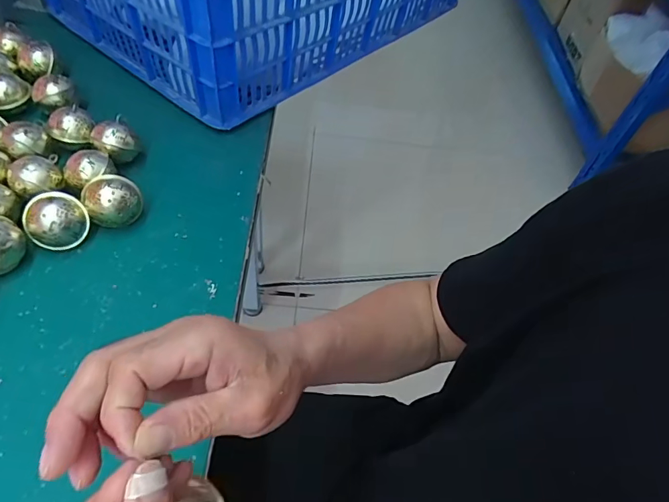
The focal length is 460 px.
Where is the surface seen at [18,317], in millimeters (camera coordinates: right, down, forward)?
(-325, 68, 473)

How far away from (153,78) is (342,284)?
908 millimetres

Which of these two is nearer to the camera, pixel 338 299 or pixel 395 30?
pixel 395 30

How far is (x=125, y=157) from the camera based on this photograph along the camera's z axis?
589mm

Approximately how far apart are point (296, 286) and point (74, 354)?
1.014 m

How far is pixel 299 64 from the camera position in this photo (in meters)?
0.749

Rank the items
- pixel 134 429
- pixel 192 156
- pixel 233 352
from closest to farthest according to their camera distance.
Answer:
1. pixel 134 429
2. pixel 233 352
3. pixel 192 156

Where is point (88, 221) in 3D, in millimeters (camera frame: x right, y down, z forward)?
(-279, -34, 521)

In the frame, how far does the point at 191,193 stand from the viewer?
58.9cm

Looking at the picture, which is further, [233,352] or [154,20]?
[154,20]

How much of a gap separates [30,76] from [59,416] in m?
0.695

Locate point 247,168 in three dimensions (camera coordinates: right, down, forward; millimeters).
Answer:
(-119, -113, 627)

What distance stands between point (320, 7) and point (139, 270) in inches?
18.88

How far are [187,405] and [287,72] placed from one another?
2.000ft

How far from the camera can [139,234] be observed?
0.546 m

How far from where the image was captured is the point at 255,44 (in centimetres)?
63.1

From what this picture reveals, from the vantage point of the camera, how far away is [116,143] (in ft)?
1.913

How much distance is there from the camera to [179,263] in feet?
1.725

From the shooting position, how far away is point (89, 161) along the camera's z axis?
0.541 metres

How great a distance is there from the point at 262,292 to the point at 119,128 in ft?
2.815

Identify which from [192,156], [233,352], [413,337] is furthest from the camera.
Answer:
[192,156]

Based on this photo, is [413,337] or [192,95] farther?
[192,95]

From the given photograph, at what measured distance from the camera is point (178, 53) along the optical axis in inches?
25.53
